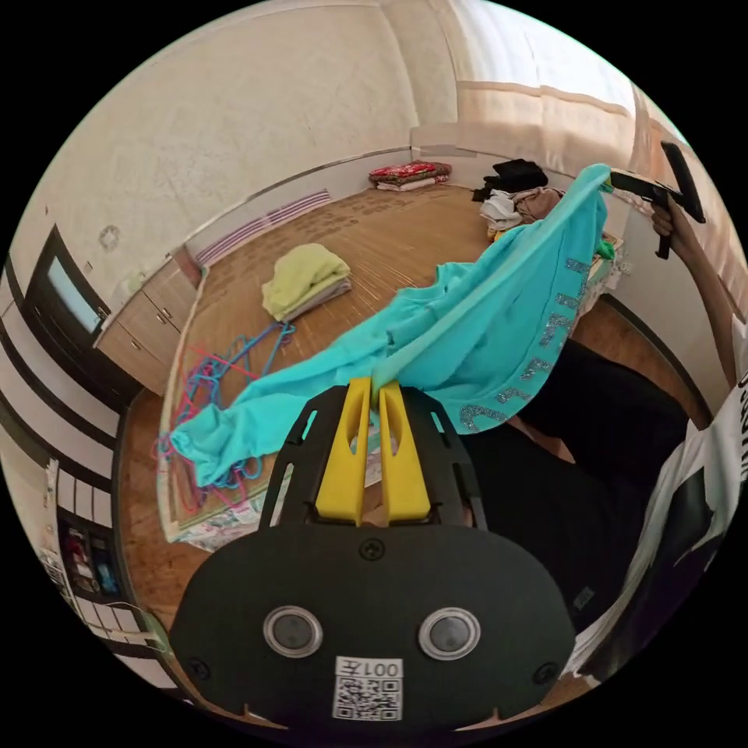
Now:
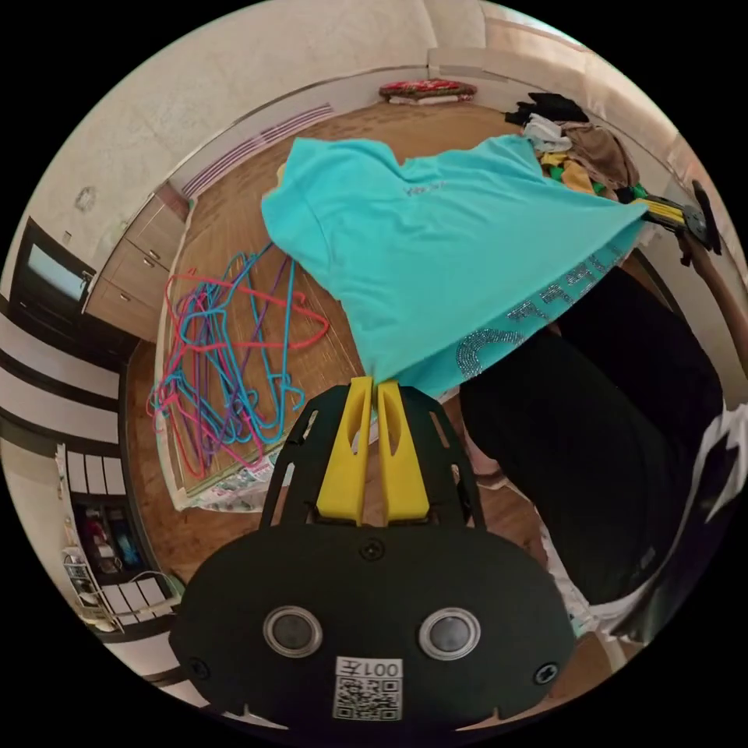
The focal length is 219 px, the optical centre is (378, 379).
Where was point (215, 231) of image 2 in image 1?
[223, 307]
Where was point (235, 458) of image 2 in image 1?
[224, 500]
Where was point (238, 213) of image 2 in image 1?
[244, 294]
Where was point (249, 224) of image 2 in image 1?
[251, 308]
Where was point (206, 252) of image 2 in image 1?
[215, 325]
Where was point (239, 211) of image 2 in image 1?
[244, 292]
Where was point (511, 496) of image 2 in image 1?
hidden
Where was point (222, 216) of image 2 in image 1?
[230, 293]
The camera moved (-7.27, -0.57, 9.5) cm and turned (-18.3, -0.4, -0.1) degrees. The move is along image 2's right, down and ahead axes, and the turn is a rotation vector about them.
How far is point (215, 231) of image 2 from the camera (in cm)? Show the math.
In image 1: (223, 307)
Lens distortion: too large to triangulate
Estimated depth ≈ 57.8 cm
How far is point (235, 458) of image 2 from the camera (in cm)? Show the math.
In image 1: (224, 500)
Lens distortion: too large to triangulate
Estimated depth ≈ 30.0 cm
